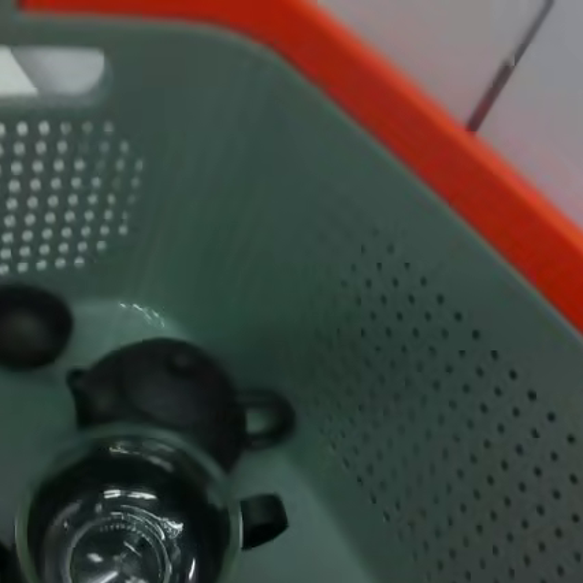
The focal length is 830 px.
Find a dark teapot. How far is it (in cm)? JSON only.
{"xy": [174, 390], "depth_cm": 37.8}
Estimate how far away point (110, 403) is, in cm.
37.4
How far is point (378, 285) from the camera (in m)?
0.357
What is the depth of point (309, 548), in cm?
40.3
